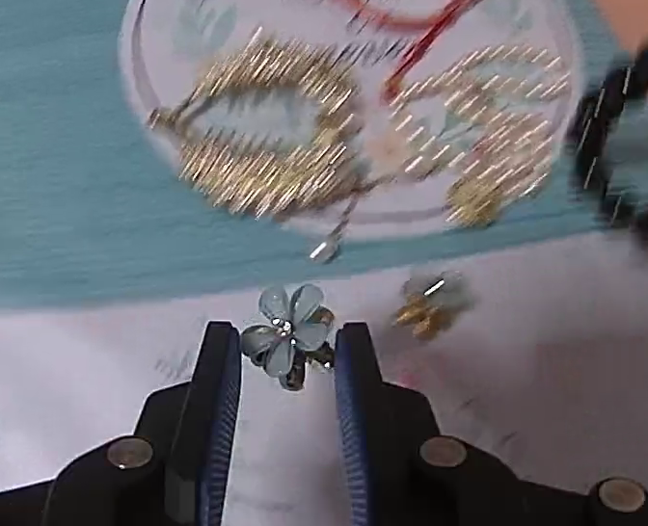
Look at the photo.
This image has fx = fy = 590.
Is the surface at [205, 482] nearer the camera than the surface at [310, 399] is? yes
Is the surface at [234, 211] nearer the camera than the surface at [430, 460] is? no
Is the surface at [44, 339] nearer the camera than the surface at [564, 135] is? yes
Under 500mm from the camera, the surface at [379, 84]? yes
